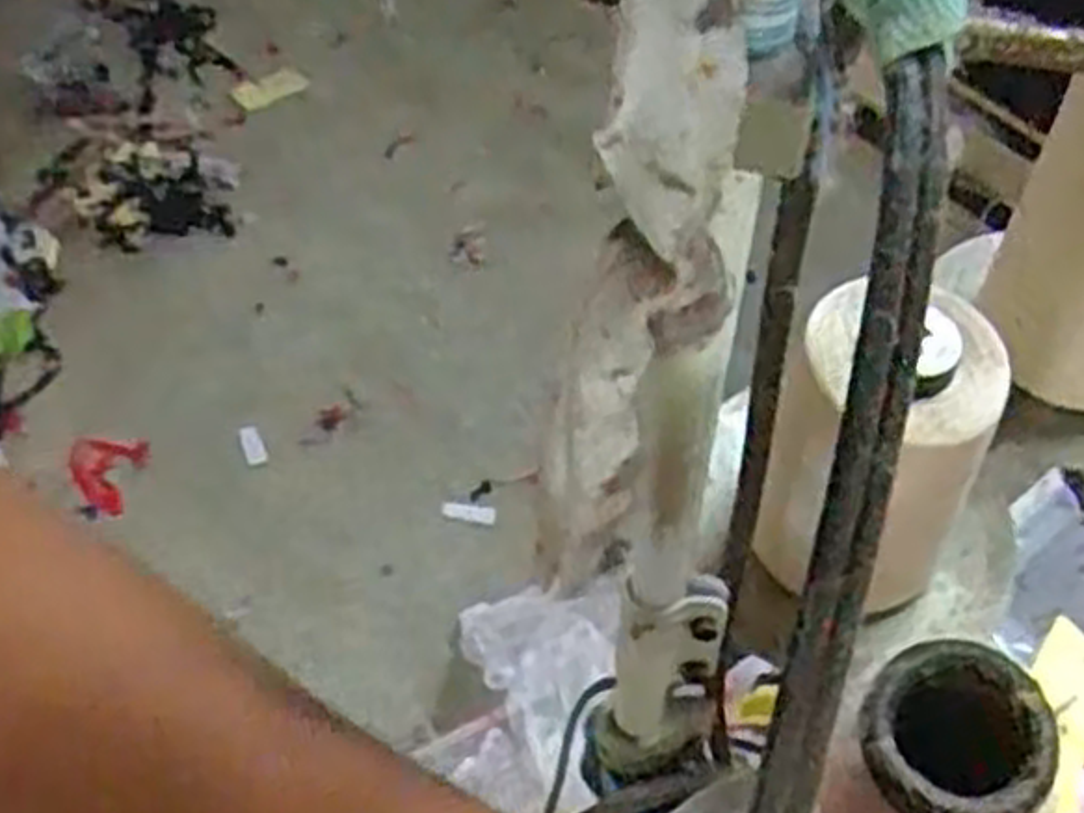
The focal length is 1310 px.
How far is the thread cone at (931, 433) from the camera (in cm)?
42.4
